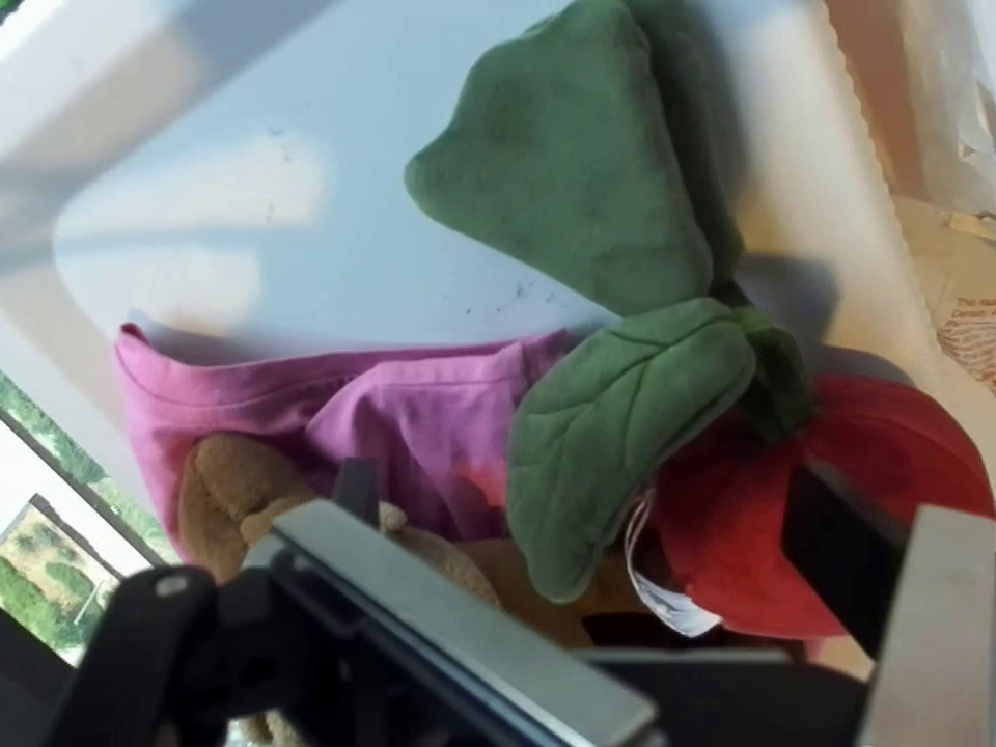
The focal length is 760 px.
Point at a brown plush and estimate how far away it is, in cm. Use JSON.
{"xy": [242, 486], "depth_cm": 23.3}
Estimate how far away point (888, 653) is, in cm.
8.7
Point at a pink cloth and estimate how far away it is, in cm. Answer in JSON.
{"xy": [412, 408], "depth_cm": 24.0}
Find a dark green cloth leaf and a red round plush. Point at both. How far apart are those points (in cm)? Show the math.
Dark green cloth leaf: pixel (652, 377), depth: about 17.1 cm
Red round plush: pixel (882, 432), depth: about 18.1 cm
Difference across the image: about 5.9 cm
Depth difference = 18.1 - 17.1 = 1.0 cm
Straight-line distance = sqrt(difference across the image^2 + depth difference^2) = sqrt(5.9^2 + 1.0^2) = 6.0 cm
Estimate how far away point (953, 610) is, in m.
0.096
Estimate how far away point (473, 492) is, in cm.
24.2
